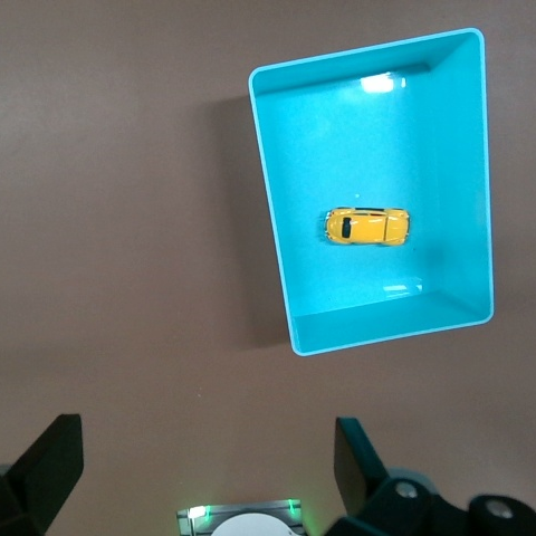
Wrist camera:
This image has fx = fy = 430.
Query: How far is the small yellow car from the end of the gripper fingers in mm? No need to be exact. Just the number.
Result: 425
